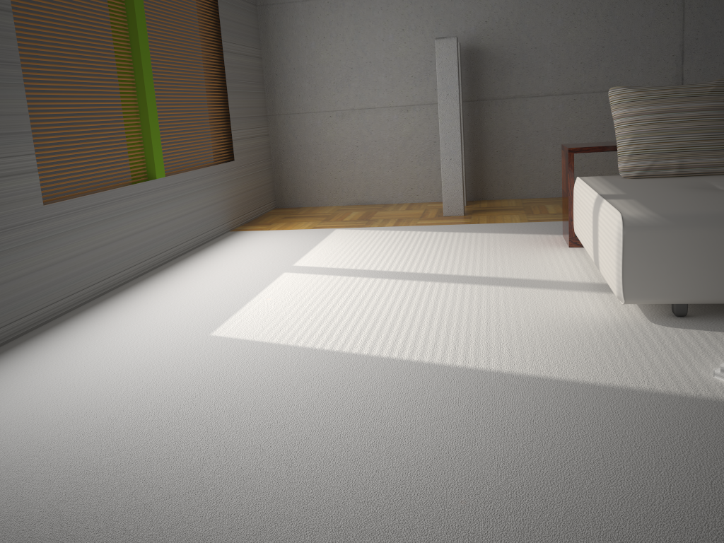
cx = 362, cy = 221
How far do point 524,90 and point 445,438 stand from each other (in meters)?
5.26

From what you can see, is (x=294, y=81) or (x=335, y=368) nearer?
(x=335, y=368)

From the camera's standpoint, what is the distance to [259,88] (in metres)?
7.02

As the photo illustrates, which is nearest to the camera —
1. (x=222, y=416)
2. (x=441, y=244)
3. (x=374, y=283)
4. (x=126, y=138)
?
(x=222, y=416)

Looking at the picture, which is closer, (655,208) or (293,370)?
(293,370)

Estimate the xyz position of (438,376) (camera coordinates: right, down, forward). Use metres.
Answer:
(0.31, 0.63, 2.52)

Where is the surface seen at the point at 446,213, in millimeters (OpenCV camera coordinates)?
(824, -74, 6092)

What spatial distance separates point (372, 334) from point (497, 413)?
97 centimetres

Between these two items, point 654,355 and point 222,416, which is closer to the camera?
point 222,416

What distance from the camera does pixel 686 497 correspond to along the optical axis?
5.48 feet

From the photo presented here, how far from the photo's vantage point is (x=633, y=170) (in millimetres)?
4019

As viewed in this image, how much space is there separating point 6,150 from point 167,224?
1.72m

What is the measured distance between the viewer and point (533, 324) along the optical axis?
302 centimetres

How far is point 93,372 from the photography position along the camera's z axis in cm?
281

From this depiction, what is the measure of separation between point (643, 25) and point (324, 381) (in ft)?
18.0

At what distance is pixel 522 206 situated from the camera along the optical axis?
6.35 meters

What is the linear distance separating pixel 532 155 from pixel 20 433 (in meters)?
5.63

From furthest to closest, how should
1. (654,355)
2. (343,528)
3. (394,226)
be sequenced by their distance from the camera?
(394,226) → (654,355) → (343,528)

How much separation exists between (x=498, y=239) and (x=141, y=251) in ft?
8.92

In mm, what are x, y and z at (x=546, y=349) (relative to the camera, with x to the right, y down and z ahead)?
(804, 557, 2716)

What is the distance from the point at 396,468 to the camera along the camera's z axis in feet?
6.24

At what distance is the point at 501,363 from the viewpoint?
260 centimetres

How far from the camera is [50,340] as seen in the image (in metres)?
3.29
